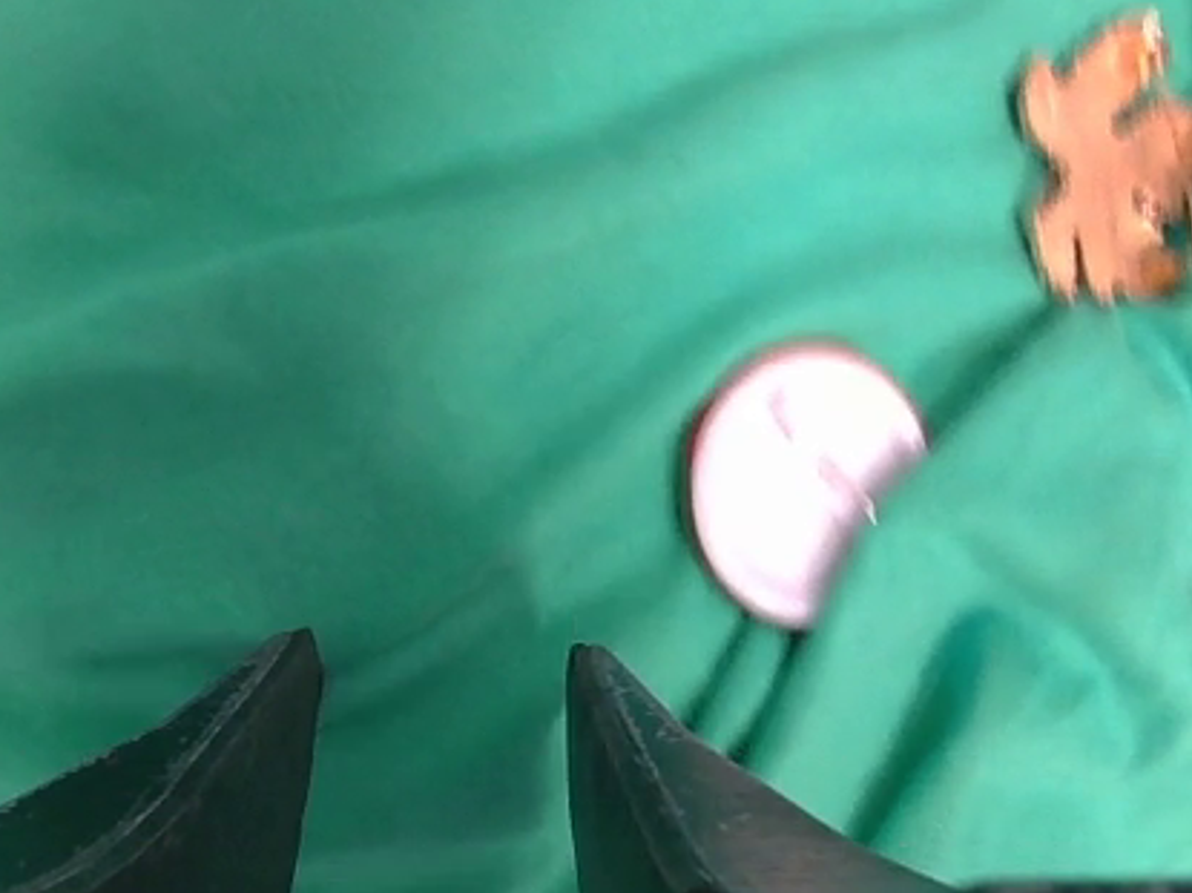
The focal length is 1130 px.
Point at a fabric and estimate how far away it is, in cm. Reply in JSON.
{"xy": [130, 254], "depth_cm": 13.1}
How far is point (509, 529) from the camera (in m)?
0.151
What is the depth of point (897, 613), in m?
0.169
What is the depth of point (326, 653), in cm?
14.5
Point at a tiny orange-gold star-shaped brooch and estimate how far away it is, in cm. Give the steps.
Pixel: (1133, 150)
Edges: (1114, 24), (1137, 298)
Apparent size = √((1137 − 1114)² + (298 − 24)²) = 275 px
Actual size ≈ 4.4 cm
Depth = focal length × actual size / apparent size = 1130 × 4.4 / 275 = 18.1 cm
